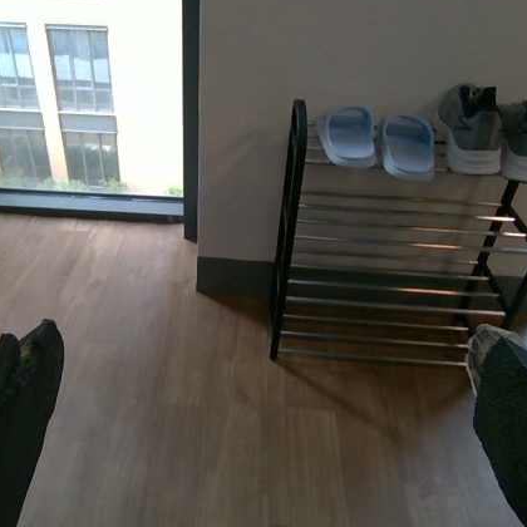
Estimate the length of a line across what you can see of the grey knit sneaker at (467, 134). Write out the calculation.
Physical size ≈ 15.4 cm
Opposite edges: (467, 84), (467, 173)
Apparent size = 173 − 84 = 89 px
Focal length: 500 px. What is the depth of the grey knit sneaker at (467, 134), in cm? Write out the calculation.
Depth = focal length × physical size ÷ apparent size = 500 × 15.4 ÷ 89 = 86.5 cm
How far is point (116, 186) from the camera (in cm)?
161.3
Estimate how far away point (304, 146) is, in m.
0.86
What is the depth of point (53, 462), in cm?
87.1
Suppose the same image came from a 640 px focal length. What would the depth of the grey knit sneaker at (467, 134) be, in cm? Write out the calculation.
Depth = focal length × physical size ÷ apparent size = 640 × 15.4 ÷ 89 = 110.7 cm
